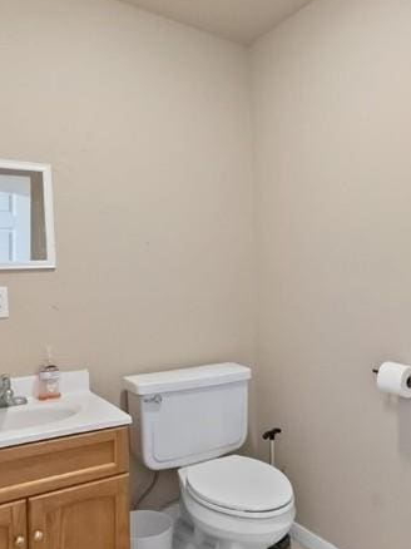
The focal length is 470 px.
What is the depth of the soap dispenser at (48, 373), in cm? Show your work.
Edge pixels: (48, 345), (48, 400)
Real size ≈ 20.6 cm
Size in pixels = 400 - 345 = 55 px
Distance from the camera = focal length · real size / size in pixels = 470 · 20.6 / 55 = 176.0 cm
